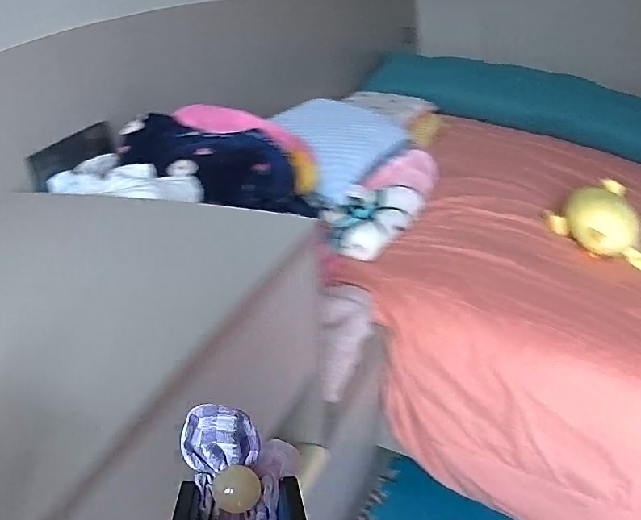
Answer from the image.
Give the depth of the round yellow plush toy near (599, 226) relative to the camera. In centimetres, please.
93.4 cm.
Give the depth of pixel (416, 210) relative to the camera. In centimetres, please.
104.0 cm.
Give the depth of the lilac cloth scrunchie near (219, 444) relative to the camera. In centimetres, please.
11.0 cm.
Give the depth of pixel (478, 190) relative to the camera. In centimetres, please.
120.0 cm.
